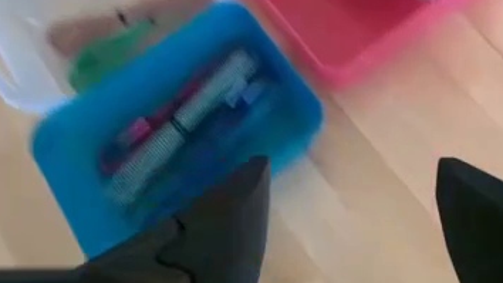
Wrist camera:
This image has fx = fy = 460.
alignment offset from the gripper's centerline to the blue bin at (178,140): left: 4.8 in, then down: 4.2 in
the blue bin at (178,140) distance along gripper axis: 9.5 in
